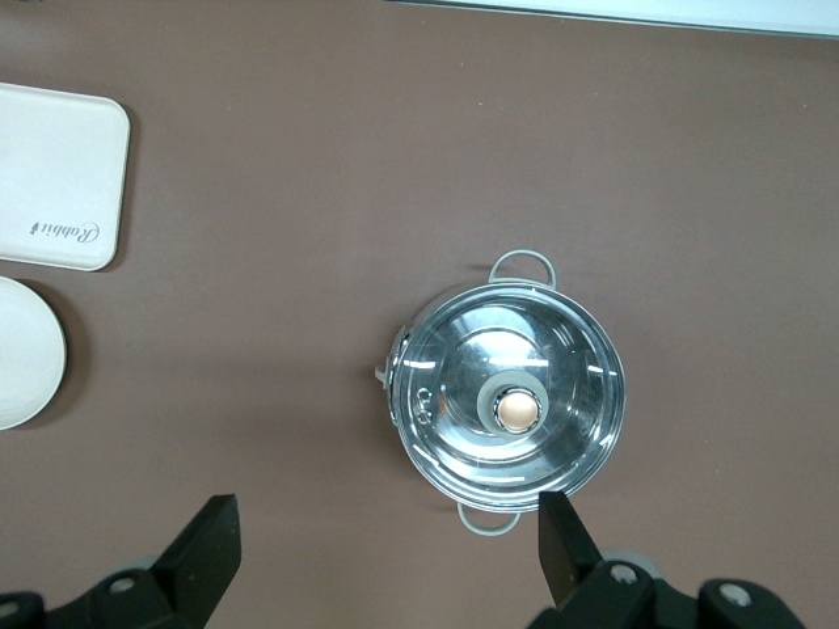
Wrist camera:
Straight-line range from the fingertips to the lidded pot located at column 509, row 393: 33.5 cm.
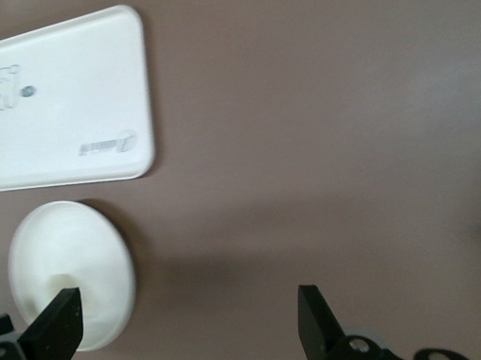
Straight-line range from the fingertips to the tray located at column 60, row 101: 41.5 cm.
